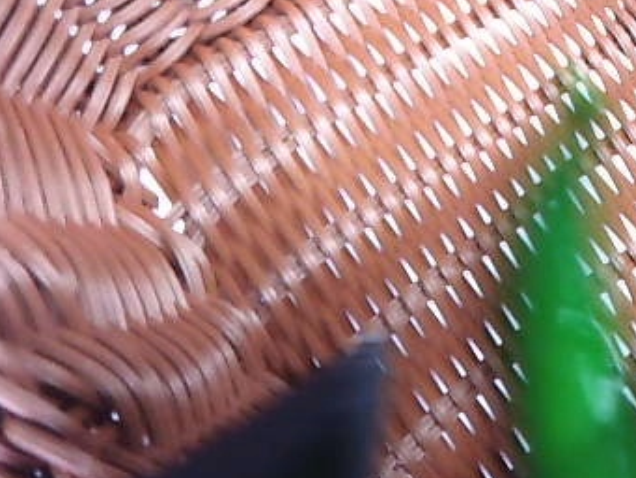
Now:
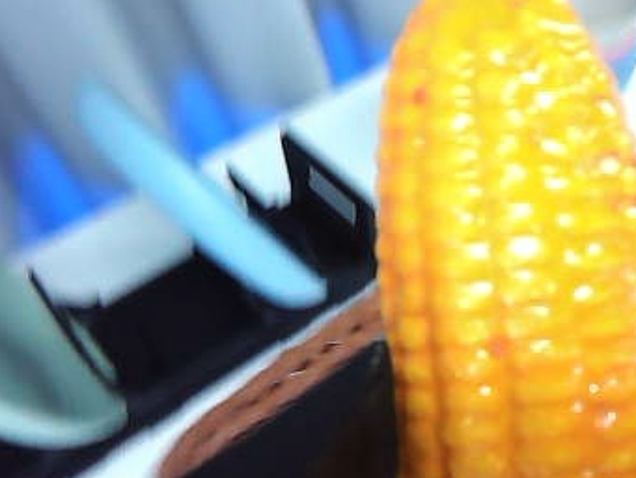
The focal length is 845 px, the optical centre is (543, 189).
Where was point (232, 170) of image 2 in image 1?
out of view
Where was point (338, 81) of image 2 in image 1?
out of view
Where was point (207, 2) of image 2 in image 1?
out of view
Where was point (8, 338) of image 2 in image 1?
out of view
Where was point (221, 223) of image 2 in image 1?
out of view
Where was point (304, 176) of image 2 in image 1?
out of view
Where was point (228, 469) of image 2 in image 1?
on the gripper
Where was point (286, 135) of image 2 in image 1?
out of view
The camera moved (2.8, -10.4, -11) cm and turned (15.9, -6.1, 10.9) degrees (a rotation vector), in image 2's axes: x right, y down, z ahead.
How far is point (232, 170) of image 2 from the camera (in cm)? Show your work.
In image 1: out of view, so can't triangulate
Depth: about 71.5 cm
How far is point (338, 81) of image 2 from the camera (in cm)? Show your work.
In image 1: out of view, so can't triangulate
Depth: about 83.0 cm
